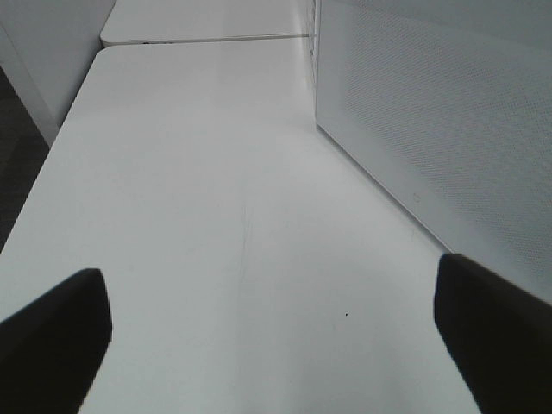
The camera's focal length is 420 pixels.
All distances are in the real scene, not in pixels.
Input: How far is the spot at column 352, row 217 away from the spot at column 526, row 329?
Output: 373 millimeters
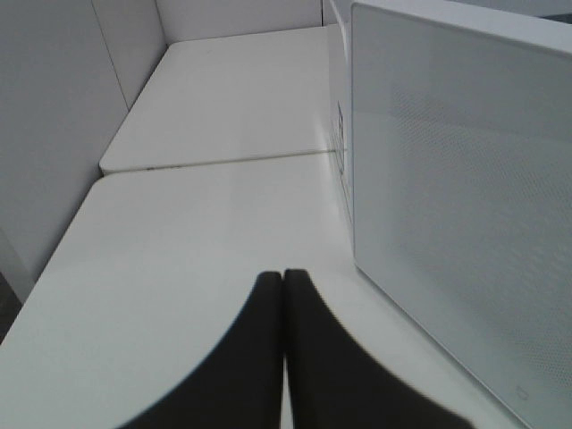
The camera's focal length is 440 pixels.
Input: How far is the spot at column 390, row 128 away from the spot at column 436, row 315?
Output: 153 millimeters
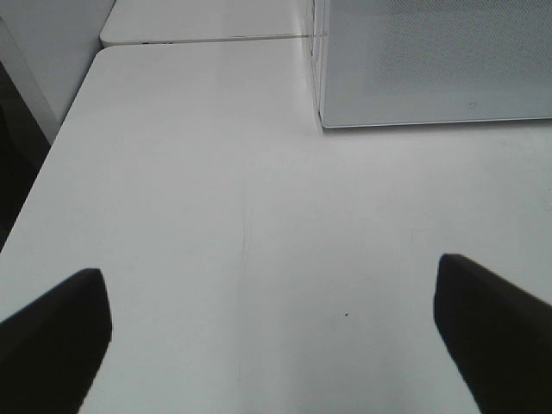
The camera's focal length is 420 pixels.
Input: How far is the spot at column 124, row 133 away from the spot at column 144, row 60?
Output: 175 millimeters
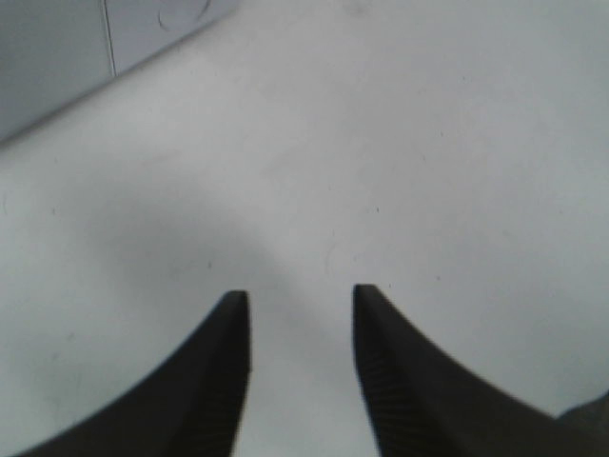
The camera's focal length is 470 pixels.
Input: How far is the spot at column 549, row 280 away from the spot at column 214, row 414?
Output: 306 millimeters
